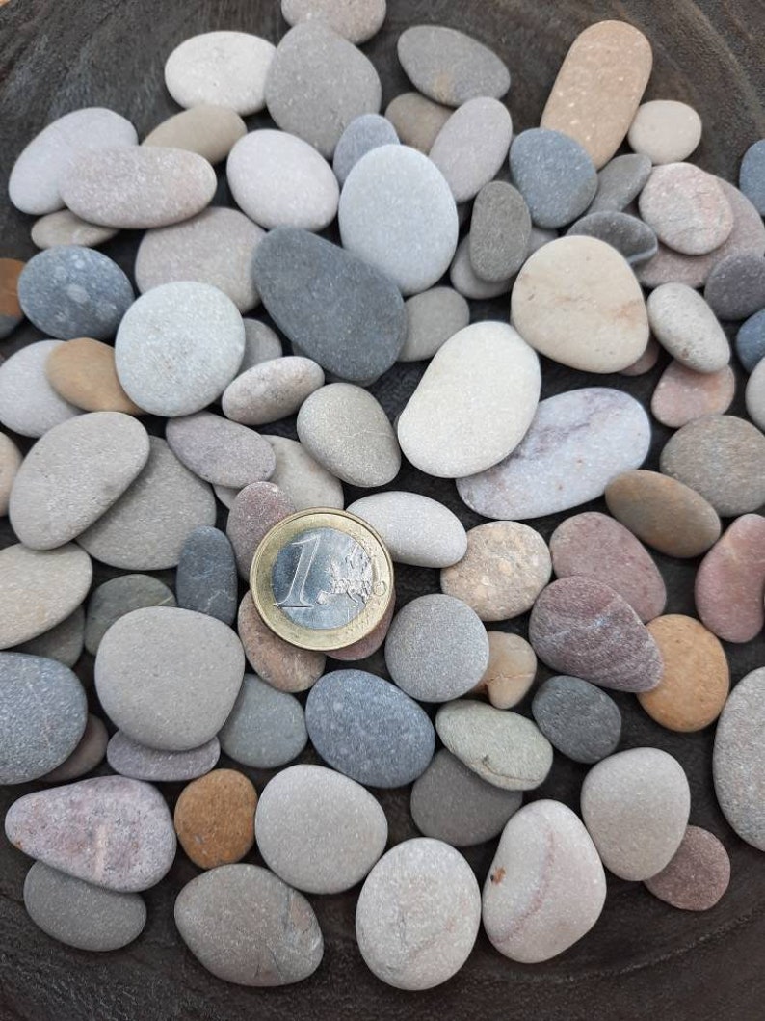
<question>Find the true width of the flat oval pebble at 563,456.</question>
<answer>~1.7 centimetres</answer>
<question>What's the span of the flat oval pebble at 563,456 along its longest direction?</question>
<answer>~3.3 centimetres</answer>
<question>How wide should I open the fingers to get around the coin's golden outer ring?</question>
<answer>~2.3 centimetres</answer>
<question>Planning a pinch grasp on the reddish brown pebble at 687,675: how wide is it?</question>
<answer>~1.5 centimetres</answer>
